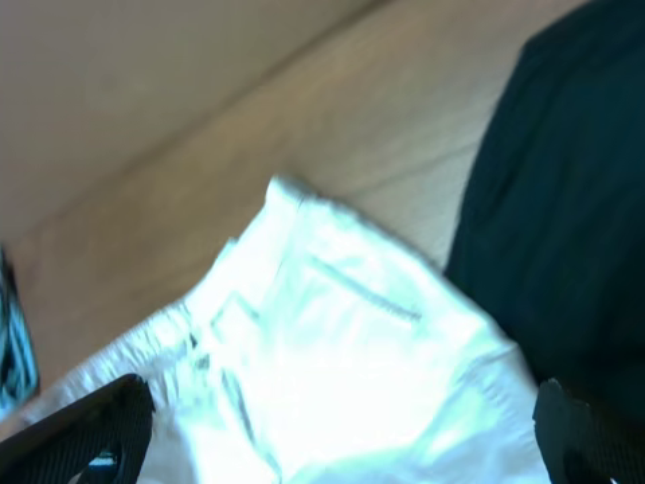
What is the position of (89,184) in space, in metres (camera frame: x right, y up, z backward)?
(-0.324, 0.080, -0.619)

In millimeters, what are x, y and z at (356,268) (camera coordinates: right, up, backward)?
(34, -26, -428)

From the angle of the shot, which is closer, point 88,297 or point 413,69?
point 413,69

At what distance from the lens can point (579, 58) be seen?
32.3 cm

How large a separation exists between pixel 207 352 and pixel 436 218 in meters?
0.302

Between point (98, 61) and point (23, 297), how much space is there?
49.7cm

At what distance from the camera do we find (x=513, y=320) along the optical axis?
33.6cm

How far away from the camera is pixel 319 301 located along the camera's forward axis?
441mm

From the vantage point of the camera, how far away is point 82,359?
63.7cm

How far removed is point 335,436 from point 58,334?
0.474 m

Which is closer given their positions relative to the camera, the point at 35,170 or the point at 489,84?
the point at 489,84

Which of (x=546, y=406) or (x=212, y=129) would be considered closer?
(x=546, y=406)

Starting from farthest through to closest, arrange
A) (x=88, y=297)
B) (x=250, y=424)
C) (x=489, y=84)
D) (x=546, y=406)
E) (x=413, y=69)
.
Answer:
(x=88, y=297) > (x=250, y=424) > (x=413, y=69) > (x=489, y=84) > (x=546, y=406)

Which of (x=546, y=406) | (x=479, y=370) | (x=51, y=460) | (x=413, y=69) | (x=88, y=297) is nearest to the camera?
(x=51, y=460)

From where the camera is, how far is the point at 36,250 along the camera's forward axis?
699mm

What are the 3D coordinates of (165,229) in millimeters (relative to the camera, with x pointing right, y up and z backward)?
(-198, 16, -562)

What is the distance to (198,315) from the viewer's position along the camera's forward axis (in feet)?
1.695

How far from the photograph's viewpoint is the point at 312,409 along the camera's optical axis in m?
0.437

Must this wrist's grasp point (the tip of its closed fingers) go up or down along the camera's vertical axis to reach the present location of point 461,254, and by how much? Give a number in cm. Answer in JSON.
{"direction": "up", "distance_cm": 2.4}

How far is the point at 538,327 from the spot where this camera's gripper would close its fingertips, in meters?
0.283

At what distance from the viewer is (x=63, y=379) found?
63.1 cm

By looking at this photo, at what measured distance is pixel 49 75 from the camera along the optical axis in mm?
384

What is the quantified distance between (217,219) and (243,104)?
5.42 inches

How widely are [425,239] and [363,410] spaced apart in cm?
17.0

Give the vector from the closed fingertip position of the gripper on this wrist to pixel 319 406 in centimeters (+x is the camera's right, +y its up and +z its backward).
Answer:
(-0.7, -12.9, -33.9)

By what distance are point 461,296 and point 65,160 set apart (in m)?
0.479

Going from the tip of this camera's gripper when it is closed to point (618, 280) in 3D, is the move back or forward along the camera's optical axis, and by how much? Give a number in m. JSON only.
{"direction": "forward", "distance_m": 0.204}
